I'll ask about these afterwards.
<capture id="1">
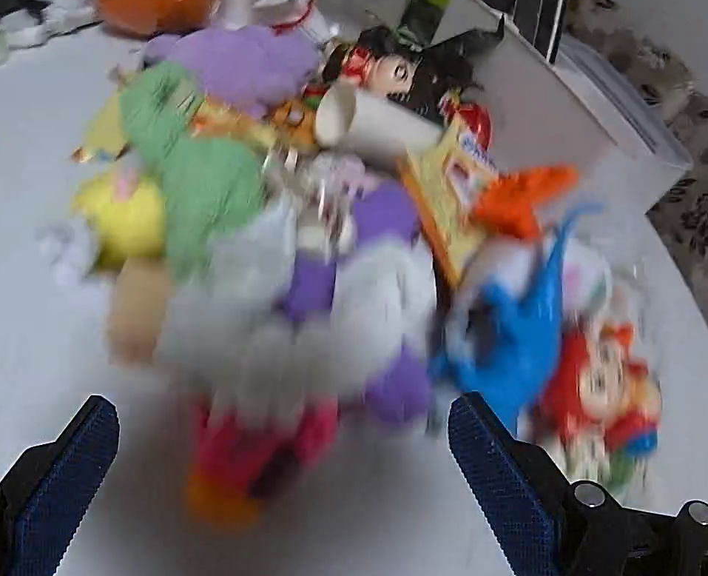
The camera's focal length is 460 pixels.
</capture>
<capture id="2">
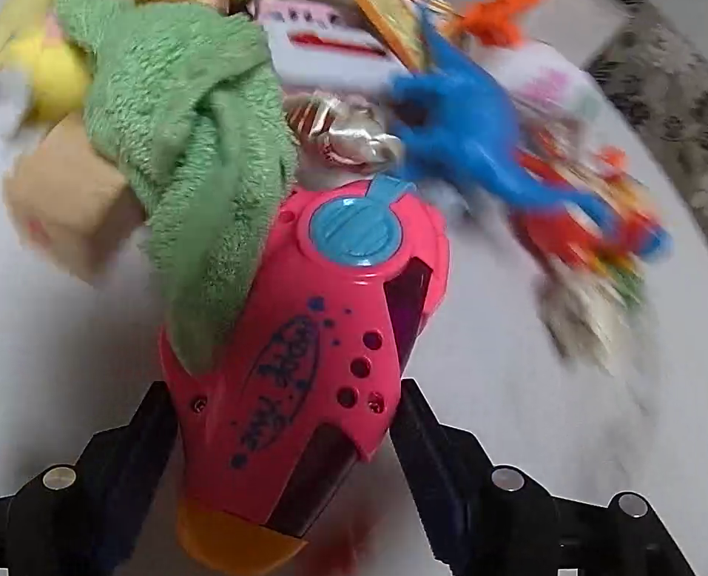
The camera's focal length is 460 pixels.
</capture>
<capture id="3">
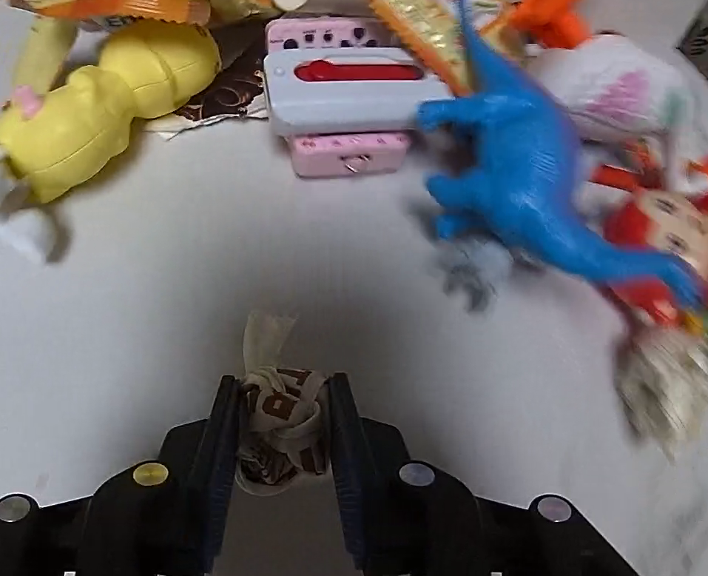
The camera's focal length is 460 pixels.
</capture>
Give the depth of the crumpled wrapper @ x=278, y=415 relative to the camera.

Close to 11.3 cm.

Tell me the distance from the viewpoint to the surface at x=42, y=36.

It's roughly 15.7 cm from the lens.

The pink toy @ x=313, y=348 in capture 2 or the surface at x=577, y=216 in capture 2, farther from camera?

The more distant is the surface at x=577, y=216 in capture 2.

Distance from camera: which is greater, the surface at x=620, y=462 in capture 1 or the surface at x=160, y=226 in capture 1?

The surface at x=620, y=462 in capture 1.

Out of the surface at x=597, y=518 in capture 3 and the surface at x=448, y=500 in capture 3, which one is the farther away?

That would be the surface at x=597, y=518 in capture 3.

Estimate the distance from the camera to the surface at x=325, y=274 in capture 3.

I'd estimate 16.2 cm.

